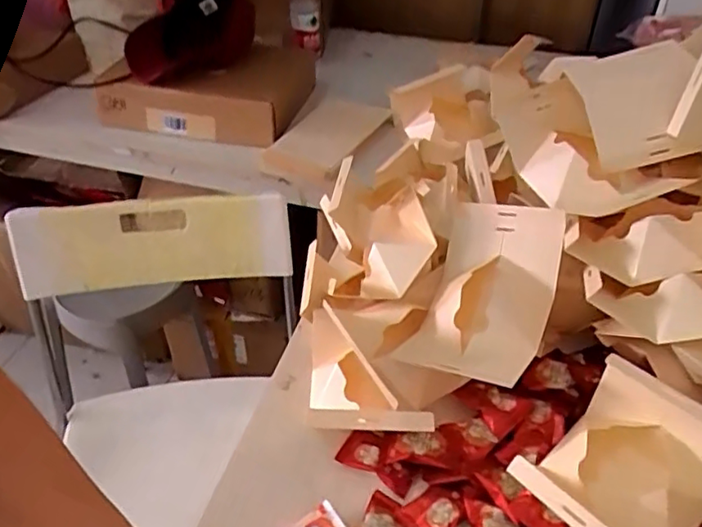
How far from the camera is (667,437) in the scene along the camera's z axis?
53.6cm

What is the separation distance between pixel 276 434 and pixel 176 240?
1.317 ft

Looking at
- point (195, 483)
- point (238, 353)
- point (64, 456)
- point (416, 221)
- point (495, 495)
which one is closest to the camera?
point (64, 456)

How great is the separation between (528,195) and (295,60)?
707mm

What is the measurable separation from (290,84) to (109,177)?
0.534 metres

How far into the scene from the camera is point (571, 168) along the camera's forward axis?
681mm

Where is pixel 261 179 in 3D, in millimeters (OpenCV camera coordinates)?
(-154, -144, 1037)

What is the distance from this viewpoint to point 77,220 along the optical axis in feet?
2.963

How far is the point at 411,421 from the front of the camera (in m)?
0.586

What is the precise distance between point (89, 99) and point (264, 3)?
1.286ft

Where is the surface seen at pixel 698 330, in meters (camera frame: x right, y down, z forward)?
(0.307, 0.059, 0.534)

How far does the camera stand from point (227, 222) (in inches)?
36.27

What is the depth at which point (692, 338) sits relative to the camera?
21.22 inches

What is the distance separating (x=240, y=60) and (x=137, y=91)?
0.211m

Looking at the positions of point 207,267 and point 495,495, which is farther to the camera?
point 207,267

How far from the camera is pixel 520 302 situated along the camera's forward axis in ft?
1.988

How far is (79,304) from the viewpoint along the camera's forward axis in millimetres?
1122

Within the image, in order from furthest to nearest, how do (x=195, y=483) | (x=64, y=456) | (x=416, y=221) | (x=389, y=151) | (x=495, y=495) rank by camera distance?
1. (x=389, y=151)
2. (x=195, y=483)
3. (x=416, y=221)
4. (x=495, y=495)
5. (x=64, y=456)

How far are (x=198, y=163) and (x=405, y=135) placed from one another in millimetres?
374

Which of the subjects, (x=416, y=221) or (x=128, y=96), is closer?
(x=416, y=221)

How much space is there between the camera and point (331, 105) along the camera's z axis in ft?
3.803

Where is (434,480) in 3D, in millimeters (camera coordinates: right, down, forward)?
(82, 212, 591)

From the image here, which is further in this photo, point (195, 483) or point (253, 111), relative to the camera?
point (253, 111)
